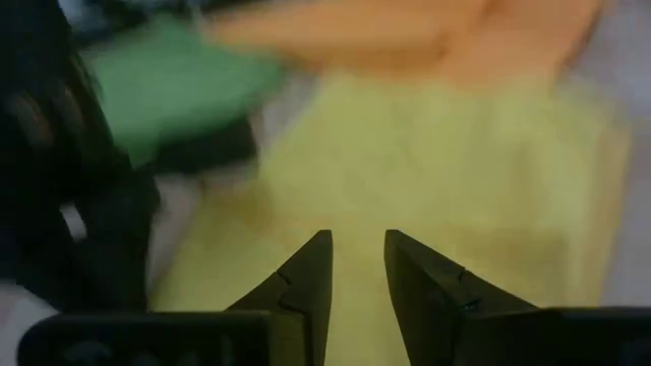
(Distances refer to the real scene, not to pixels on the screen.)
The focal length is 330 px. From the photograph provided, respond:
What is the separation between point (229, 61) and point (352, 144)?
191mm

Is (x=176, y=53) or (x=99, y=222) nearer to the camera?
(x=99, y=222)

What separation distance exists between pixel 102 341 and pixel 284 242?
0.518 feet

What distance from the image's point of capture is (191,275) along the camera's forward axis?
7.62 inches

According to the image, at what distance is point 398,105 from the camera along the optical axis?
241 millimetres

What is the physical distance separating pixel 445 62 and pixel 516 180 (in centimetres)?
11.9

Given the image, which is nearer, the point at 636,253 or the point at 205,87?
the point at 636,253

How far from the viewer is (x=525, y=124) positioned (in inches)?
8.02

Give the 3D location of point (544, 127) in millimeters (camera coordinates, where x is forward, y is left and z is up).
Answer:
(199, -133, 35)

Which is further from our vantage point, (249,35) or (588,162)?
(249,35)

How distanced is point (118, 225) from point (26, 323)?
4.35 inches

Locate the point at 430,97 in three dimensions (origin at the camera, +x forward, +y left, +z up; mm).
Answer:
(237, -75, 63)

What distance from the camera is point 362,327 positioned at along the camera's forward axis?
0.153m

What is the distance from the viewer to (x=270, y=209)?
21.0 centimetres

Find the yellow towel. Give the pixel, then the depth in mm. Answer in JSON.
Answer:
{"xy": [458, 163], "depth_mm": 198}

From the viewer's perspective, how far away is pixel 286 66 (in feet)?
1.023

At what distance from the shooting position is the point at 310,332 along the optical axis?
0.196 feet

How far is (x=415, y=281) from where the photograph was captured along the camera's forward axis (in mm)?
78
